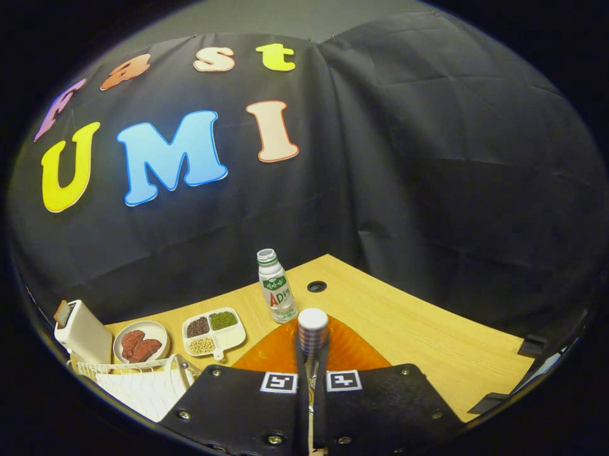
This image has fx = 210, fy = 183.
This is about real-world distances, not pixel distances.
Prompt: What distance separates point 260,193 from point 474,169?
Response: Around 74.4cm

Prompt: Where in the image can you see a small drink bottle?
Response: 277,288

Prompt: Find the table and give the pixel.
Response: 422,329

